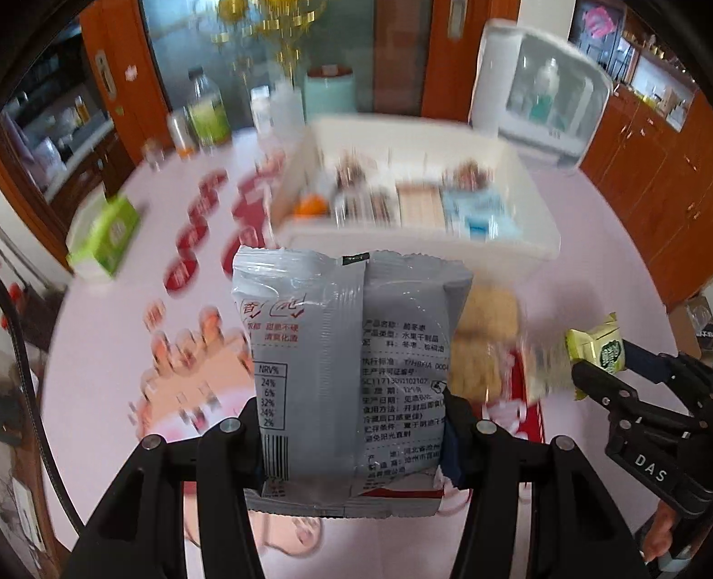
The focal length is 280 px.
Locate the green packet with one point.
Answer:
(597, 349)

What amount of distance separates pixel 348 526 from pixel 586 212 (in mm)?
653

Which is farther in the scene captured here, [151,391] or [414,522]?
[151,391]

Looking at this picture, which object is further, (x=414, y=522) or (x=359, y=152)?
(x=359, y=152)

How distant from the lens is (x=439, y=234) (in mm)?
244

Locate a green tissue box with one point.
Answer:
(106, 231)

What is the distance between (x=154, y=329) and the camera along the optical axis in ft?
0.927

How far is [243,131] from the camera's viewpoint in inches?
21.25

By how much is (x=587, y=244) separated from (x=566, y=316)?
18.9 centimetres

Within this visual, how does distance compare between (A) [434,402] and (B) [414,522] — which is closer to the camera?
(A) [434,402]

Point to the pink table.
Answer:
[597,249]

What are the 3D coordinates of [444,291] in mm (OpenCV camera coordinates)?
(30, 0, 91)

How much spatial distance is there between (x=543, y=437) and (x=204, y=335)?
15.51 inches

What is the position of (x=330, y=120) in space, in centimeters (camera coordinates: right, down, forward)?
(-4.0, -26.3, 37.7)

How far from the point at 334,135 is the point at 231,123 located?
1.116 ft

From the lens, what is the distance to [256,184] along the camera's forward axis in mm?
420

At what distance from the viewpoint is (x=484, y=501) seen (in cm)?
4.5

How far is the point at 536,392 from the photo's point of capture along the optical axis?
0.768 ft

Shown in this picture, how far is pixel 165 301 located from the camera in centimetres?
30.4

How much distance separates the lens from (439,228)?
1.060 feet

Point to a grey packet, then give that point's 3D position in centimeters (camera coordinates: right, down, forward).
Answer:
[347,358], at (-0.2, 1.9, 7.6)
